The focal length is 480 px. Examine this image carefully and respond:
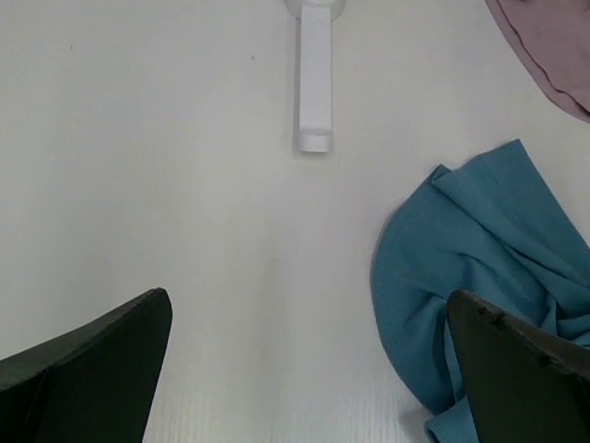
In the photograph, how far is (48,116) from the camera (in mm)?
434

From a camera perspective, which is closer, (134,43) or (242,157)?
(242,157)

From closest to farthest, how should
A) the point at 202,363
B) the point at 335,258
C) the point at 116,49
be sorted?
the point at 202,363, the point at 335,258, the point at 116,49

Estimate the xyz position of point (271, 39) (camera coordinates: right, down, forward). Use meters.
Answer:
(-0.022, -0.180, 0.478)

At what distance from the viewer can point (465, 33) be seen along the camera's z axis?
1.631ft

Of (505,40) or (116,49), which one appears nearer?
(116,49)

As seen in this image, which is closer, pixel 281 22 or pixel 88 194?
pixel 88 194

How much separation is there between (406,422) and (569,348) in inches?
11.67

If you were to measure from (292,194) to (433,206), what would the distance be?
0.124m

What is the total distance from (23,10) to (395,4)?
369mm

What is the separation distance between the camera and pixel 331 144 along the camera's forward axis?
17.21 inches

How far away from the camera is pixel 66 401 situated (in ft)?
0.287

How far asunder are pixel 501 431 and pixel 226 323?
293mm

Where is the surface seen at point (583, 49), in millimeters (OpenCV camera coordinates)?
(301, -180, 484)

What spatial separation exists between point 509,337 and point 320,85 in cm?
36.9

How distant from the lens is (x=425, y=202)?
1.360 feet

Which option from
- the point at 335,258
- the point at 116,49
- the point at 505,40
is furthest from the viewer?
the point at 505,40

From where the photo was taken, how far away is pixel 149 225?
403 millimetres

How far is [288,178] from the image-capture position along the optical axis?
0.426 m

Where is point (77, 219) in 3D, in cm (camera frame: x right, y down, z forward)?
(-18.0, -0.1, 40.2)

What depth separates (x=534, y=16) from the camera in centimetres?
50.3

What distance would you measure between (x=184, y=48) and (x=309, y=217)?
0.686 ft

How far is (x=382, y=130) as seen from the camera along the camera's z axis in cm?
44.9
